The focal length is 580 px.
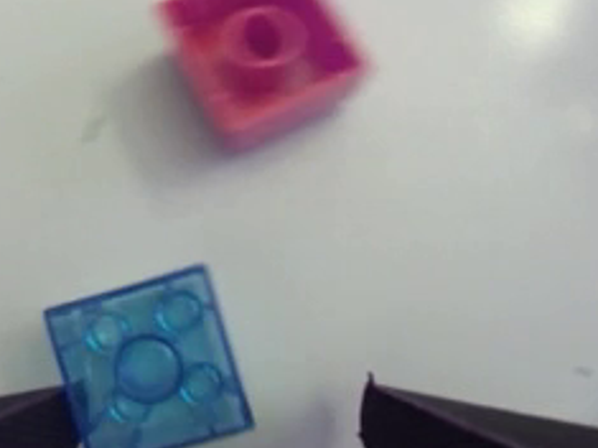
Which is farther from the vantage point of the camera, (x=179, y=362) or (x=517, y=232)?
(x=517, y=232)

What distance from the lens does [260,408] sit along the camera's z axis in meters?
0.122

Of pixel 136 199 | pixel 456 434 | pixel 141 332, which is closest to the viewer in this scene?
pixel 456 434

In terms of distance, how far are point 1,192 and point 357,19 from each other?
0.094 metres

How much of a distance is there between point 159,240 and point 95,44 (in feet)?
0.164

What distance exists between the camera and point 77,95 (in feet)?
0.412

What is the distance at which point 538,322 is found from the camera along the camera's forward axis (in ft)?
0.426

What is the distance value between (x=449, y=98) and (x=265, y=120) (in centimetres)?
5.0

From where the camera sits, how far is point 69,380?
0.100 meters

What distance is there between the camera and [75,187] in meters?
0.123

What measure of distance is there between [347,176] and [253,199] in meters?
0.022

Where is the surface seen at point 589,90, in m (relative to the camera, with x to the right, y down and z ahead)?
(0.078, -0.035, 0.138)

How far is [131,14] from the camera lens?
129 millimetres

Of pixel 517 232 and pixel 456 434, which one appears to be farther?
pixel 517 232

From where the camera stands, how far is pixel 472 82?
0.135 meters

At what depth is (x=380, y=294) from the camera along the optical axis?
127 millimetres

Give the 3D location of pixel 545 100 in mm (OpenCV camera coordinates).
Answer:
(64, -31, 136)

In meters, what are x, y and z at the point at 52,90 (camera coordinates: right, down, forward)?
(-0.057, -0.032, 0.125)

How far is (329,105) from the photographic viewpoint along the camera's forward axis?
0.406ft

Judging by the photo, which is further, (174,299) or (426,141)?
(426,141)

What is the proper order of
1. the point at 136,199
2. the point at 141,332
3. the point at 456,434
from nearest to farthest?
1. the point at 456,434
2. the point at 141,332
3. the point at 136,199

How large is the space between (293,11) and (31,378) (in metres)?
0.099

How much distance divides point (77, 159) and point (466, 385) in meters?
0.103
